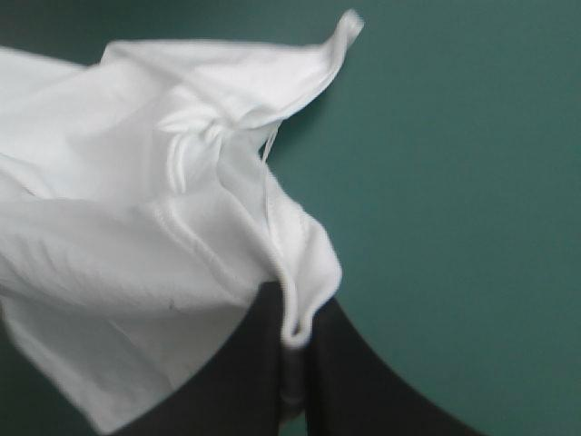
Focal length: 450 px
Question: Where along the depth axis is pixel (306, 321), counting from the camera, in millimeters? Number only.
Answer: 99

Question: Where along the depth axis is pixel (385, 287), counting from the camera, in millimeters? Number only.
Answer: 351

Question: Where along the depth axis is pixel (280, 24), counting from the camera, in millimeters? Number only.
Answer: 375

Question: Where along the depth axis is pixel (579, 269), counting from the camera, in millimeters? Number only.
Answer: 364

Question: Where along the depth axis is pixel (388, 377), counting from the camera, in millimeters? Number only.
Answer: 76

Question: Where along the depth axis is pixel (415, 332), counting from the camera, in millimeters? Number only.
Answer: 347

